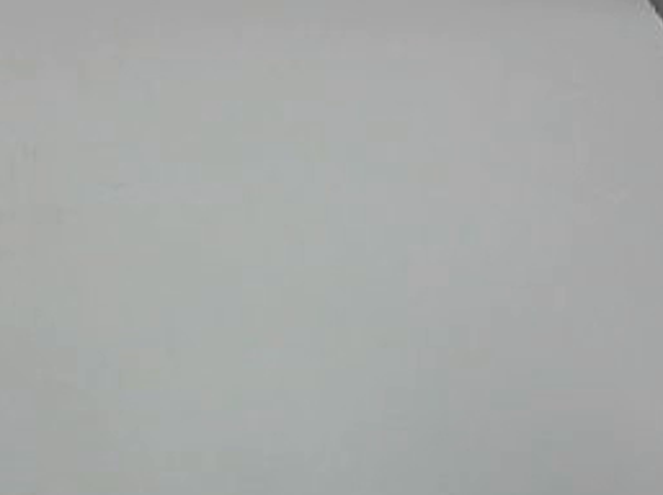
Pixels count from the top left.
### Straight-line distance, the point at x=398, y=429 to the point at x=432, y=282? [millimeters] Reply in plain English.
Estimated: 70 mm.

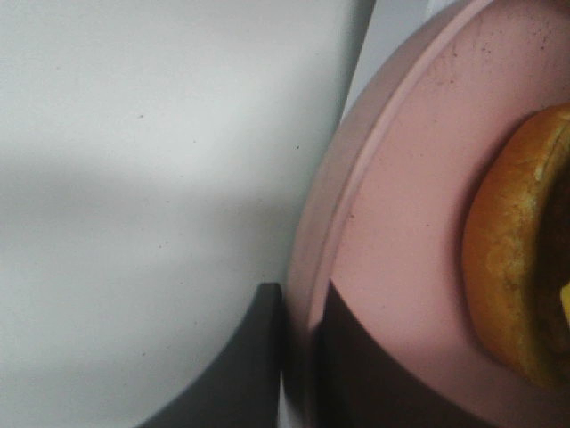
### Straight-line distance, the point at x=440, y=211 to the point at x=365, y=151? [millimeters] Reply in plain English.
Estimated: 62 mm.

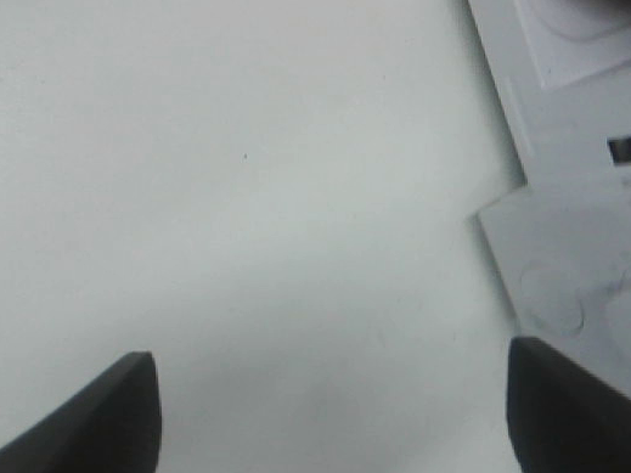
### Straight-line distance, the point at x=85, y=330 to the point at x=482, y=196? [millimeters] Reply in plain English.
Estimated: 199 mm.

